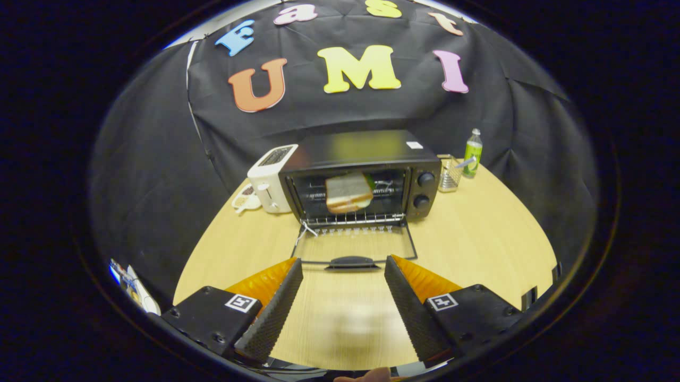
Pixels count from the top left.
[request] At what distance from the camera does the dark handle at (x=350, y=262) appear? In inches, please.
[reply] 12.5
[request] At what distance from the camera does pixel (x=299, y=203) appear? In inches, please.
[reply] 15.6
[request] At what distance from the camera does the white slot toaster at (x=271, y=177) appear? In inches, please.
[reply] 16.2
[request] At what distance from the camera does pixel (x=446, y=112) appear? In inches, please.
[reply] 25.0
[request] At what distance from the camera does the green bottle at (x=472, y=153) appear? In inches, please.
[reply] 18.1
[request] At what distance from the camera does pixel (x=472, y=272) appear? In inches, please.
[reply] 10.1
